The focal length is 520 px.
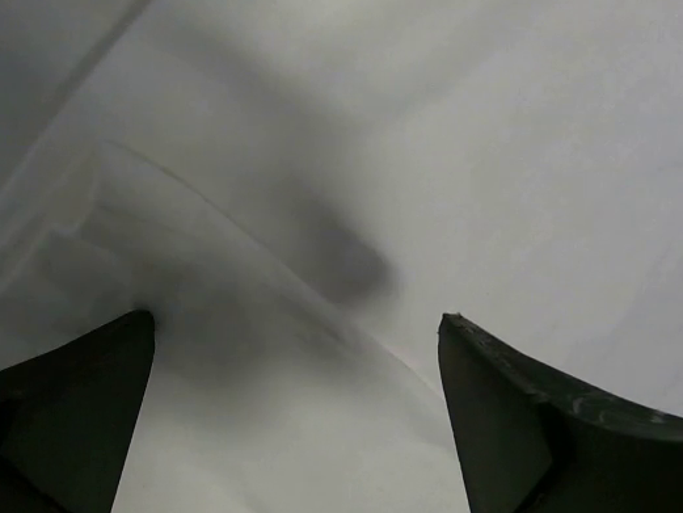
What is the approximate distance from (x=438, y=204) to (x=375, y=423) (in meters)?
0.096

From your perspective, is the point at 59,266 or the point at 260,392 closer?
the point at 59,266

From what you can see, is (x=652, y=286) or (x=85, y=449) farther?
(x=652, y=286)

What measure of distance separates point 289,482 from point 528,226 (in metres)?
0.136

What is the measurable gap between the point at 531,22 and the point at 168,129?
9.9cm

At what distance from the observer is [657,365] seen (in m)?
0.261

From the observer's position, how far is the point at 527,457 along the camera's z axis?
0.288 feet

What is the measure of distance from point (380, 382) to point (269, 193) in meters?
0.092

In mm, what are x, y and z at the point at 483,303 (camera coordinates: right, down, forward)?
(52, 17, 192)

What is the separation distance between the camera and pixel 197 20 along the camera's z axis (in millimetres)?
111

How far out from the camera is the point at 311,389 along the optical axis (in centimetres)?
18.4

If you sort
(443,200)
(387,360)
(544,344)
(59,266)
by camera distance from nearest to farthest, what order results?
(59,266) → (443,200) → (387,360) → (544,344)

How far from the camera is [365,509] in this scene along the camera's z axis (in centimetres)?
23.9

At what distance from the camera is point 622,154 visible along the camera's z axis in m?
0.177

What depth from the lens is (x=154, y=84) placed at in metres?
0.114

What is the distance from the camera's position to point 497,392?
10.2 cm

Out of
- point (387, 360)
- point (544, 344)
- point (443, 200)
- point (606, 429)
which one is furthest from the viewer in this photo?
point (544, 344)

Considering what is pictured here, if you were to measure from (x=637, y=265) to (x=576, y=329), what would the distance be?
0.035 m

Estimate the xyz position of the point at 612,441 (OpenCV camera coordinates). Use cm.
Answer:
(3.3, 2.2, 6.3)

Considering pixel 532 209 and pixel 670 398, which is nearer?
pixel 532 209

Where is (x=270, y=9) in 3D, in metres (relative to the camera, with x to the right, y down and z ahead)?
(-0.016, -0.055, 0.115)

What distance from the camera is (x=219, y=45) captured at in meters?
0.115

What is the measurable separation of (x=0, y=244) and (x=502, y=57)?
13.8 centimetres
